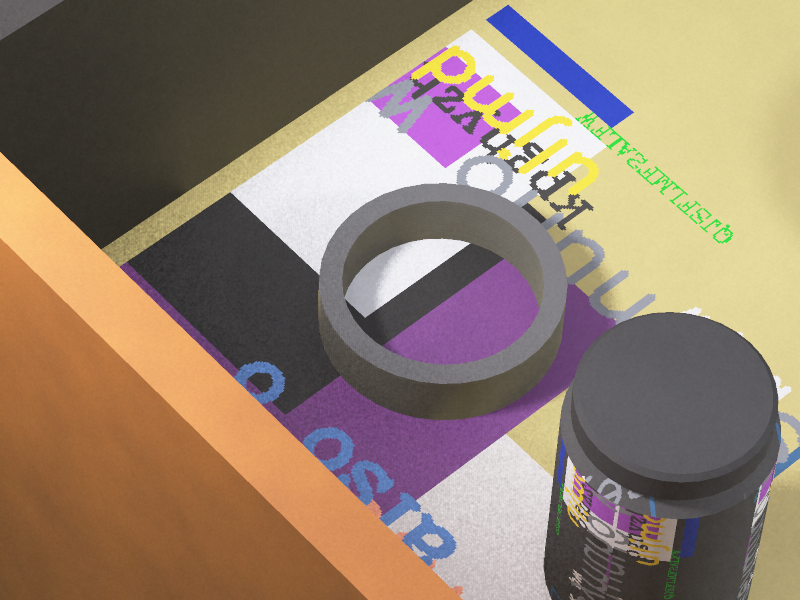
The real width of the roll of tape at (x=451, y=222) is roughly 0.09 m.
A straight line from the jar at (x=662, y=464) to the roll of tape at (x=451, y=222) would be 0.22 m long.
